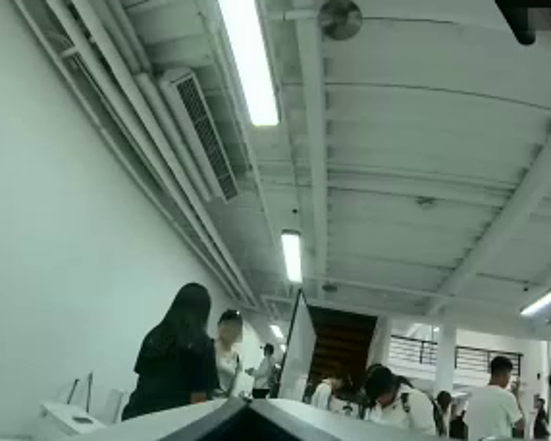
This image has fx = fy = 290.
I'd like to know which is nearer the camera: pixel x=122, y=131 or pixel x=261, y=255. Looking at pixel x=122, y=131 and pixel x=261, y=255, what sits nearer the lens is pixel x=122, y=131.
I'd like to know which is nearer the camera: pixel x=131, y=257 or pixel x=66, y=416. Looking at pixel x=131, y=257 and pixel x=66, y=416, what sits nearer the lens is pixel x=66, y=416.
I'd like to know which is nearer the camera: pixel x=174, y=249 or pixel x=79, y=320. Looking at pixel x=174, y=249 and pixel x=79, y=320, what sits nearer the lens is pixel x=79, y=320.
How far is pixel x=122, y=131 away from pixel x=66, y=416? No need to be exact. As the crow flies, pixel x=122, y=131 to pixel x=66, y=416 is 2.1 m.
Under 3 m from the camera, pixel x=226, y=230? no
